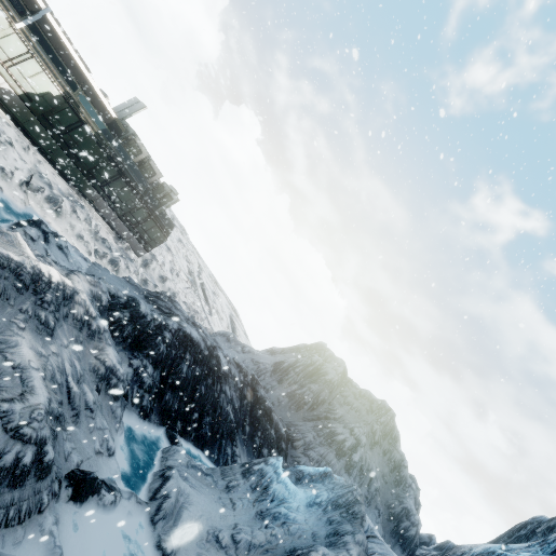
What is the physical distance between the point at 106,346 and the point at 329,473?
1016cm

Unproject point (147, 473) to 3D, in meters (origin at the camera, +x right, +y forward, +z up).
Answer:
(-3.95, 11.22, -5.95)

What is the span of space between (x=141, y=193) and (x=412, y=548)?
115 ft

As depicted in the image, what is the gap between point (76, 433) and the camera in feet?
27.5

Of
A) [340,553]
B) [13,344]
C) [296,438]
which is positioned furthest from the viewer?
[296,438]

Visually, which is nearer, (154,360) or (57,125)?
(154,360)

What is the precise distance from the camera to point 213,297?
2112 inches

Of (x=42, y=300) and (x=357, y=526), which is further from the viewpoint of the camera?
(x=357, y=526)

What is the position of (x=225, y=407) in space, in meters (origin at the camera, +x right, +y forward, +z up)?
(-2.76, 19.22, -6.90)

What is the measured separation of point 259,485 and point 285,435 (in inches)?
605

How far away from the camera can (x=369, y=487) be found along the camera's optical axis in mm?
29401

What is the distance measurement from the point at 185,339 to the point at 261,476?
684cm

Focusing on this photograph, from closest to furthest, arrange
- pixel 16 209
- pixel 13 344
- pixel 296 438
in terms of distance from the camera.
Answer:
pixel 13 344 → pixel 16 209 → pixel 296 438

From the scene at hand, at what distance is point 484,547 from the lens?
61.5 feet

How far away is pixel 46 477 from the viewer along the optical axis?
6.69 metres

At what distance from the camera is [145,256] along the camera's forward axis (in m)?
29.0

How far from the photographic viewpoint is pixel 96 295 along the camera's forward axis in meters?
12.8

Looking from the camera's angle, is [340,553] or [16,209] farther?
[16,209]

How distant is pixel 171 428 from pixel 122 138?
18.4 meters

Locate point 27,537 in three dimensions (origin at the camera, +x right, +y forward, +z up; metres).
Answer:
(-4.01, 6.07, -4.15)

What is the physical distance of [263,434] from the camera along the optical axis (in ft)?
77.3

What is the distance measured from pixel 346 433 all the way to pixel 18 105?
30.3 metres

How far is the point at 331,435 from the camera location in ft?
92.0
